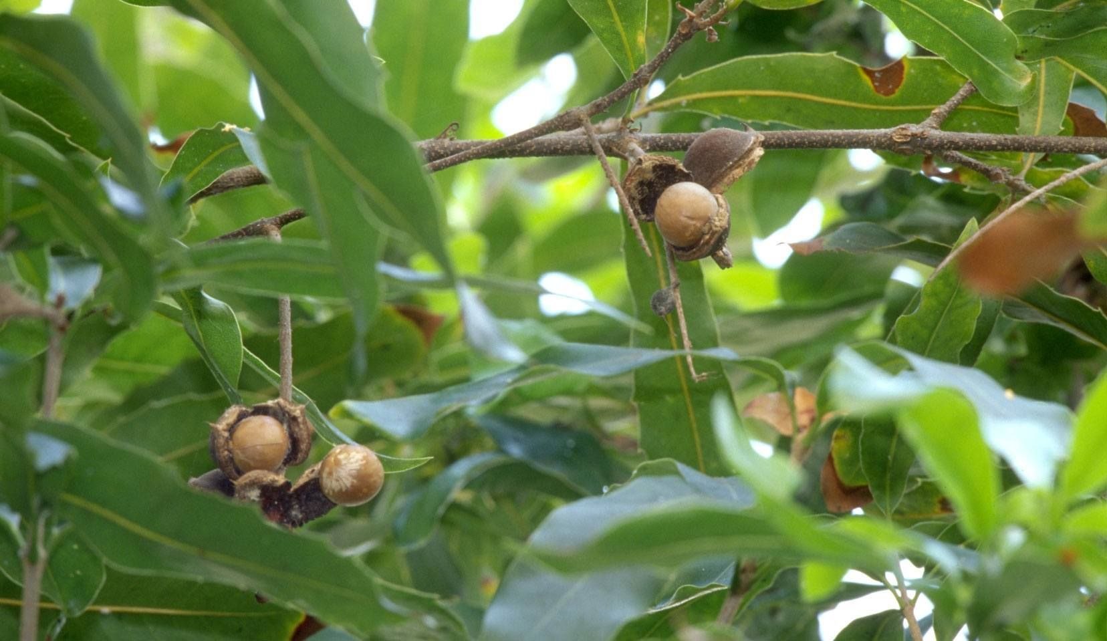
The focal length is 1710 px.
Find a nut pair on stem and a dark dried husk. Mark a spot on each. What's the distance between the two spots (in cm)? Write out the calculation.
Nut pair on stem: pixel (691, 206), depth ~ 60.8 cm
Dark dried husk: pixel (266, 409), depth ~ 59.3 cm
Gap in the image plane ~ 16.5 cm
Depth gap = 60.8 - 59.3 = 1.5 cm
Total distance = sqrt(gap in the image plane**2 + depth gap**2) = sqrt(16.5**2 + 1.5**2) = 16.6 cm
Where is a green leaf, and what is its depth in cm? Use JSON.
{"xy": [827, 93], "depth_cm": 70.7}
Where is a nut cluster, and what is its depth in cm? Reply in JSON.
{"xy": [278, 450], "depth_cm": 58.5}
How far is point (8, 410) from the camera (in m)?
0.51
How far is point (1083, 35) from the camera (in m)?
0.65
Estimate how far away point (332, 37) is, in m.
0.57
